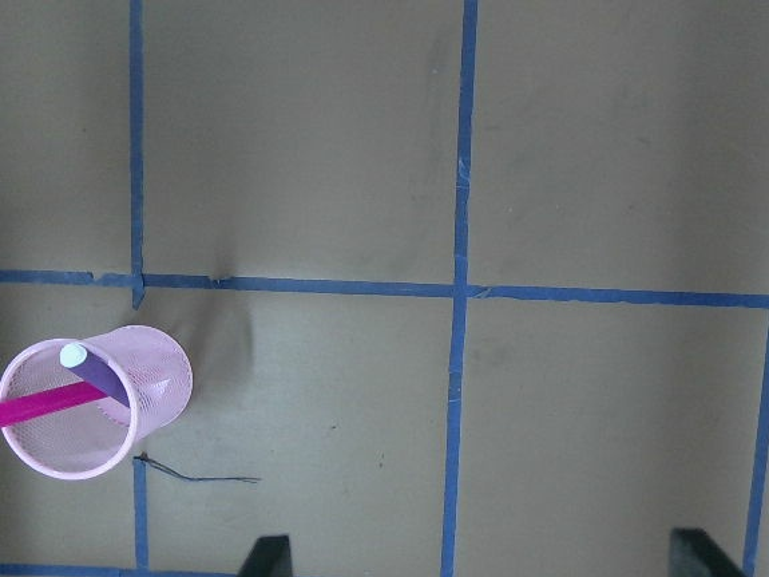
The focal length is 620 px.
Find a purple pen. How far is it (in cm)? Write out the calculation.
Pixel: (75, 358)
Opposite edges: (62, 348), (124, 390)
Apparent size = √((124 - 62)² + (390 - 348)²) = 75 px
True size ≈ 4.8 cm
Depth = focal length · true size / apparent size = 620 · 4.8 / 75 = 39.7 cm
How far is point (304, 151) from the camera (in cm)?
46.1
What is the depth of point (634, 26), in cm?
44.4
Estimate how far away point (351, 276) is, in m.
0.47
